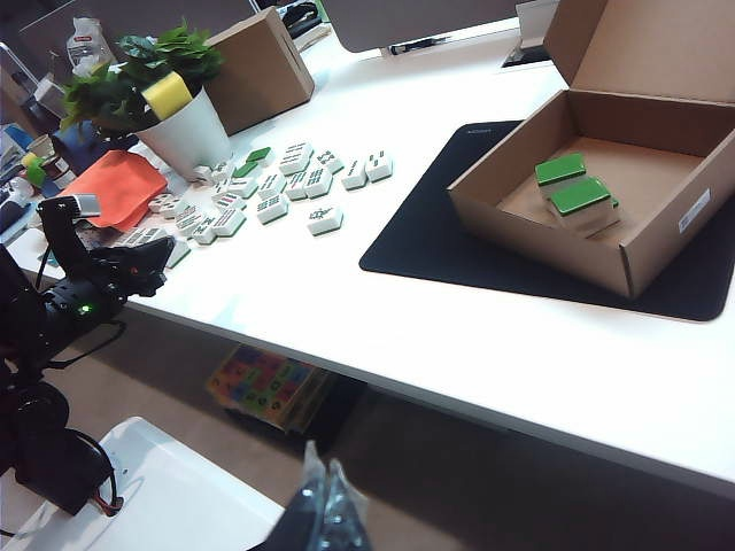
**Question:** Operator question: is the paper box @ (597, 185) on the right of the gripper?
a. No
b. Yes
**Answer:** b

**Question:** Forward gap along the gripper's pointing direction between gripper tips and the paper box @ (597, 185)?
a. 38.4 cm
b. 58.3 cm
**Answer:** a

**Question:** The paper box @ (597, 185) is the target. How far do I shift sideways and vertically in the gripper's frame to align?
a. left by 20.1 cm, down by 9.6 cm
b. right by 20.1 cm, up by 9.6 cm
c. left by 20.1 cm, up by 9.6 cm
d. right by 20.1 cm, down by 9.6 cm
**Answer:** d

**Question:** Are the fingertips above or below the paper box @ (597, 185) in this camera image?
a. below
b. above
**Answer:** a

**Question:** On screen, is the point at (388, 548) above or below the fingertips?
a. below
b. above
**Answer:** a

